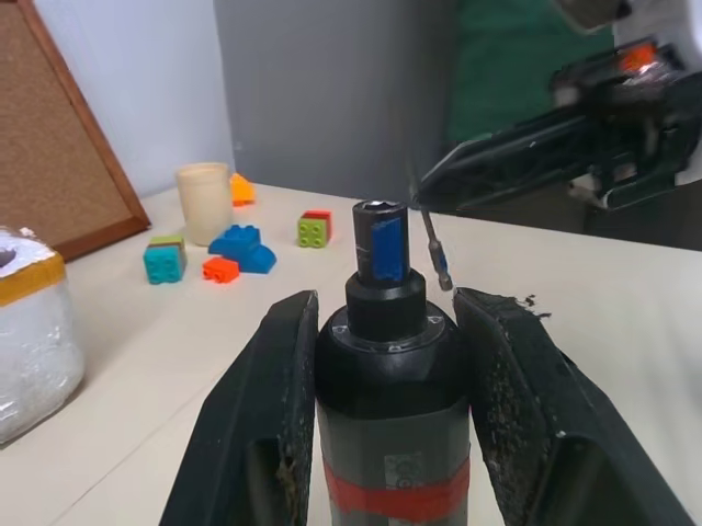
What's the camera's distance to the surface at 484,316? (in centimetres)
7.7

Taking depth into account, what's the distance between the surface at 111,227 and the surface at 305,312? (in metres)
0.540

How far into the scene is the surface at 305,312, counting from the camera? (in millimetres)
81

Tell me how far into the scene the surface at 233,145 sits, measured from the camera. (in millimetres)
891

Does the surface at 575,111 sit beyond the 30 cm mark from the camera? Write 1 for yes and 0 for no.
0

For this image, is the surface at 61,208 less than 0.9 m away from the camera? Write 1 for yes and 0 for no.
1

